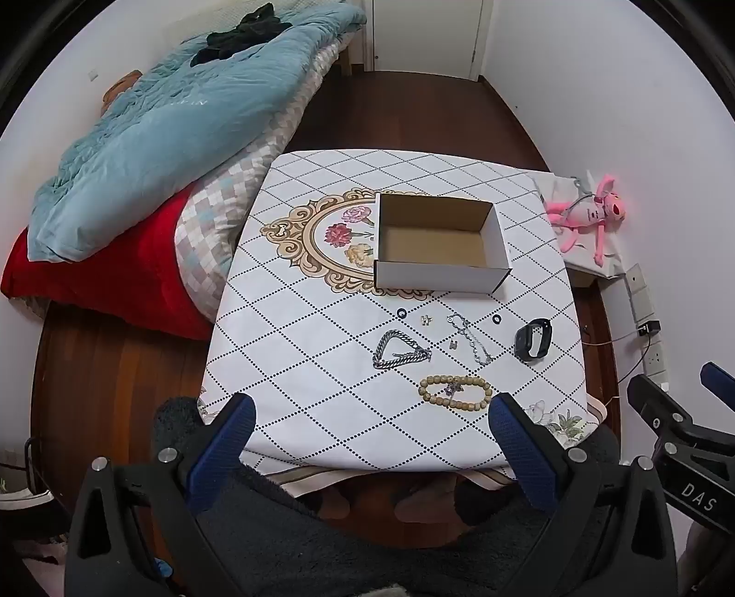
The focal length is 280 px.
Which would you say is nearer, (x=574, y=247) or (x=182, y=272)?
(x=182, y=272)

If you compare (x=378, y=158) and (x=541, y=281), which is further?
(x=378, y=158)

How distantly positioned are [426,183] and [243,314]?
15.30 inches

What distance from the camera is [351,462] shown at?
29.9 cm

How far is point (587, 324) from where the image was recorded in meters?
0.810

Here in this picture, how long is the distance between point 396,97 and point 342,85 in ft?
1.438

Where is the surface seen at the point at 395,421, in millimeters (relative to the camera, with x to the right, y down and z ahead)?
(34, 149, 319)

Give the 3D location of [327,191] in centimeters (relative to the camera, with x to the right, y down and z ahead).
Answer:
(-7.2, -19.4, 48.5)

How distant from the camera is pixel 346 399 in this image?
0.332 m

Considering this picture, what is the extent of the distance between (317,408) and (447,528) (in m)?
0.602

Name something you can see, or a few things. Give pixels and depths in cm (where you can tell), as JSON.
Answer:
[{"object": "thick silver chain bracelet", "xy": [398, 354]}, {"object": "black wristband", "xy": [533, 339], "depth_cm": 35.8}, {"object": "wooden bead bracelet", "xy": [456, 390]}, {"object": "thin silver chain", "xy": [469, 337]}, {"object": "blue quilt", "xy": [183, 114], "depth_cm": 38.4}, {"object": "diamond-patterned tablecloth", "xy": [321, 331], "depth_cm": 37.1}]

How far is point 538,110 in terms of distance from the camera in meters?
1.043

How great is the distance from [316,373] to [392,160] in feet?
1.406

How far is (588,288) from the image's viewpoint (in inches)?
33.07

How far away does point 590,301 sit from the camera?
0.834 meters

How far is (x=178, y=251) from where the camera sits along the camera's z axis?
417mm

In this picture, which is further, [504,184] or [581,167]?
[581,167]

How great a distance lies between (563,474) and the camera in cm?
5.3
